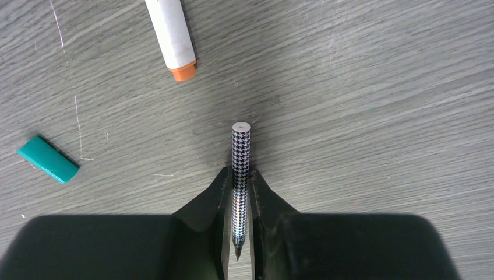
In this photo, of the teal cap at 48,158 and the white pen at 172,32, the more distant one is the teal cap.
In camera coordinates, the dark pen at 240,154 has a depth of 13 cm.
